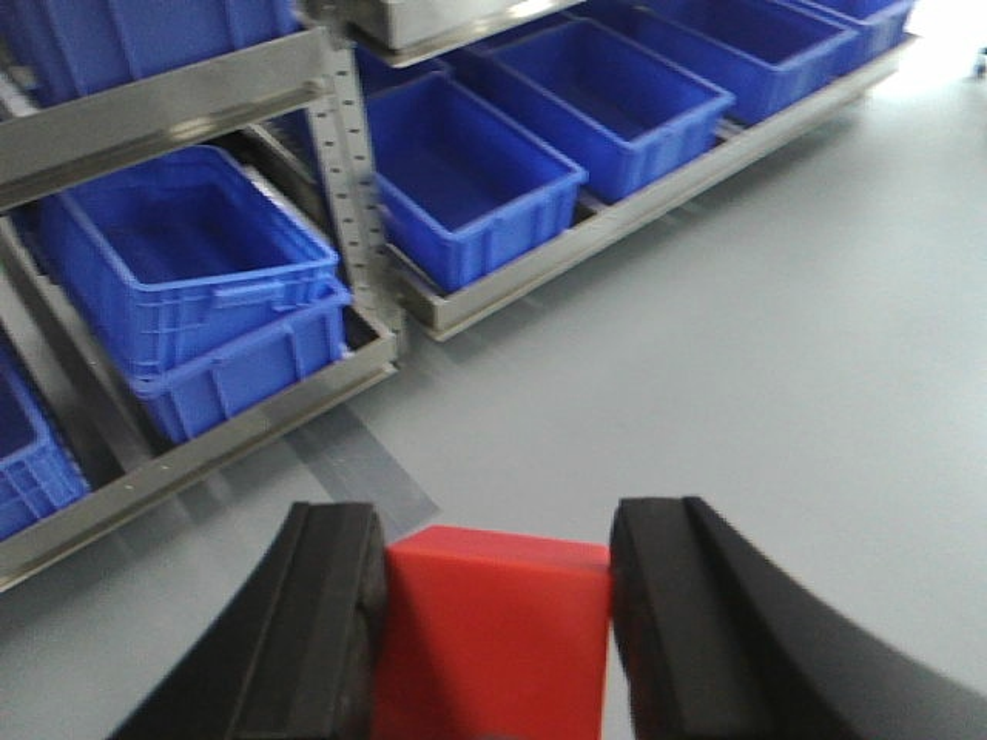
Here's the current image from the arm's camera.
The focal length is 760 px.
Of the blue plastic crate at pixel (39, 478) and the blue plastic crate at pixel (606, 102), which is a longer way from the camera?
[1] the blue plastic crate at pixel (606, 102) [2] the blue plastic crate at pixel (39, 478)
[1] the blue plastic crate at pixel (606, 102)
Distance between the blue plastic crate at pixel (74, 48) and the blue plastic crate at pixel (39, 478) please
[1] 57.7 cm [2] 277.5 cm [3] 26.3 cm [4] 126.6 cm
[1] 57.7 cm
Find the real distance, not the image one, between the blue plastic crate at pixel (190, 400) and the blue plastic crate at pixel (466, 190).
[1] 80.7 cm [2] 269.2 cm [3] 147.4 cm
[1] 80.7 cm
